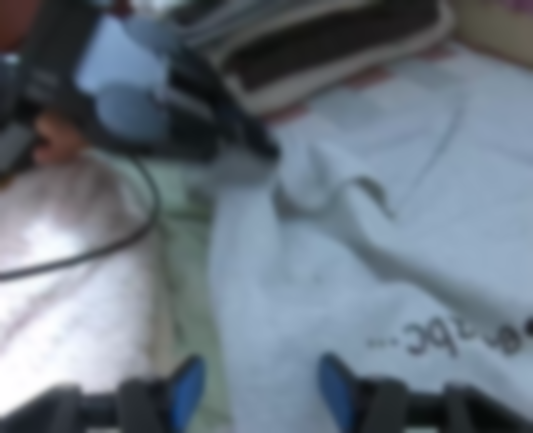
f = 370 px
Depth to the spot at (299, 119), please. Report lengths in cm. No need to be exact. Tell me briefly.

Close to 45 cm.

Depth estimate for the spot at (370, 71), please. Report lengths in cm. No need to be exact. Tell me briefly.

Maybe 49 cm.

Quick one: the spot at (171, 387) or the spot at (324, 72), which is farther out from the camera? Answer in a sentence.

The spot at (324, 72) sits farther back.

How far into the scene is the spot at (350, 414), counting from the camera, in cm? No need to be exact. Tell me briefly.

Roughly 9 cm.

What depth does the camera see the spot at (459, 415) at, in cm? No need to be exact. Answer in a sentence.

It's 7 cm away.

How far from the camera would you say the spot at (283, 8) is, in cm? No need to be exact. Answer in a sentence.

I'd estimate 37 cm.

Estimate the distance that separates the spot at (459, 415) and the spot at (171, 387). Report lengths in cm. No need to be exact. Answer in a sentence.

They're about 7 cm apart.

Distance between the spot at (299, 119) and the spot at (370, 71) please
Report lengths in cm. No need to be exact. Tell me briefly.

Somewhere around 14 cm.

